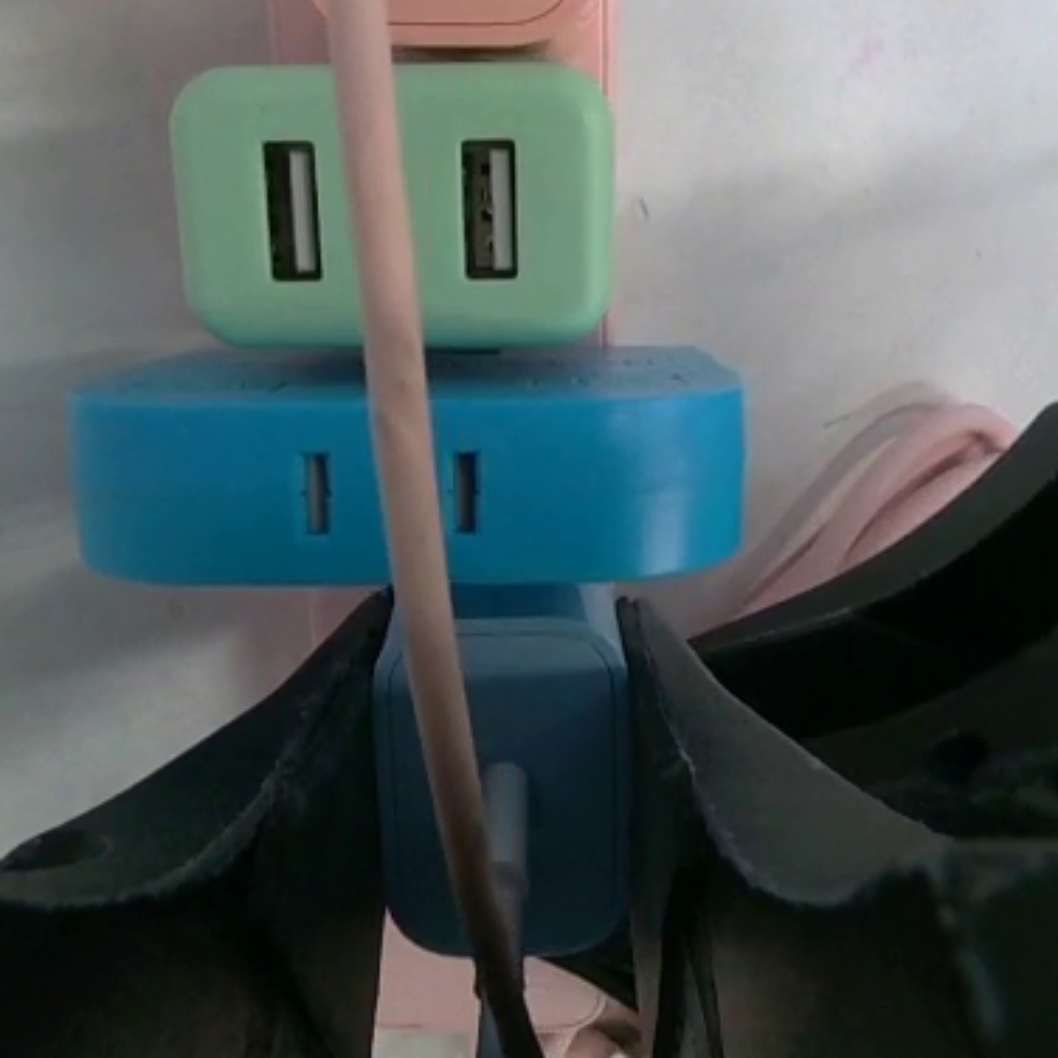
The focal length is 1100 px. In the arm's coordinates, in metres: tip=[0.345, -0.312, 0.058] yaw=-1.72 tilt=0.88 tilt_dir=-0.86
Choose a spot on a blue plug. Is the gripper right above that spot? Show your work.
Blue plug: pixel (555, 845)
Going straight down, the gripper lands at: (354, 529)
Gap right in the picture ≈ -0.016 m, ignoring height (the point only appears right of the landing spot because of the viewpoint)
Gap up in the picture ≈ -0.013 m
Picture right, in the arm's axes = (cos(yaw), sin(yaw)) = (cos(-1.72), sin(-1.72)) = (-0.149, -0.989)
Picture up, in the arm's axes = (-sin(yaw), cos(yaw)) = (0.989, -0.149)
Move = gap right * picture right + gap up * picture up = -0.016 * (-0.149, -0.989) + (-0.013) * (0.989, -0.149) = (-0.010, 0.018) m
Goal = tip + move = (0.345, -0.312) + (-0.010, 0.018) = (0.335, -0.294) m
Length of the move = sqrt((-0.010)^2 + 0.018^2) = 0.021 m
Lined up (within 0.02 m)? 0.021 >= 0.02, so no
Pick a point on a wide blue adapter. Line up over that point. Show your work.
Wide blue adapter: pixel (198, 485)
Going straight down, the gripper lands at: (354, 529)
Gap right in the picture ≈ -0.044 m
Gap up in the picture ≈ 0.027 m
Picture right, in the arm's axes = (cos(yaw), sin(yaw)) = (cos(-1.72), sin(-1.72)) = (-0.149, -0.989)
Picture up, in the arm's axes = (-sin(yaw), cos(yaw)) = (0.989, -0.149)
Move = gap right * picture right + gap up * picture up = -0.044 * (-0.149, -0.989) + 0.027 * (0.989, -0.149) = (0.033, 0.039) m
Goal = tip + move = (0.345, -0.312) + (0.033, 0.039) = (0.378, -0.273) m
Length of the move = sqrt(0.033^2 + 0.039^2) = 0.051 m
Already lined up (within 0.02 m)? 0.051 >= 0.02, so no
